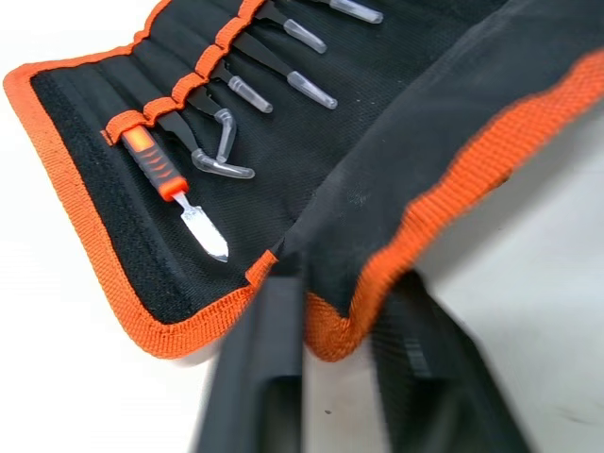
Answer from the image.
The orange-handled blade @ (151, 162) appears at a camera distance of 130 mm.
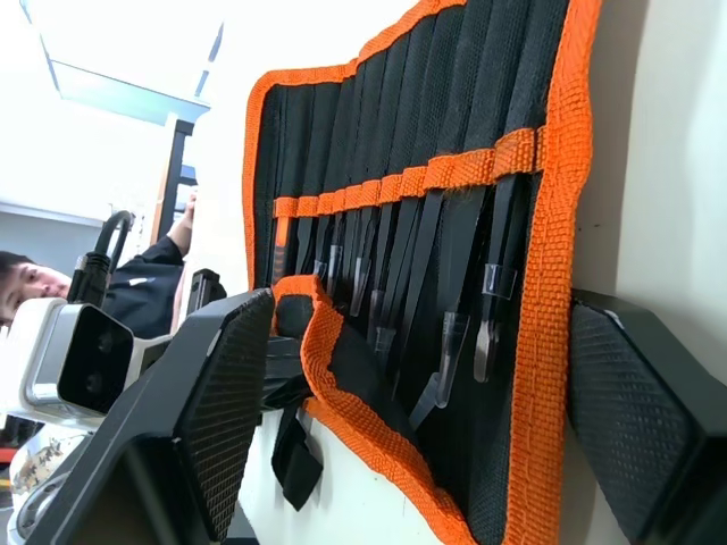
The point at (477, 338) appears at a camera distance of 109 mm.
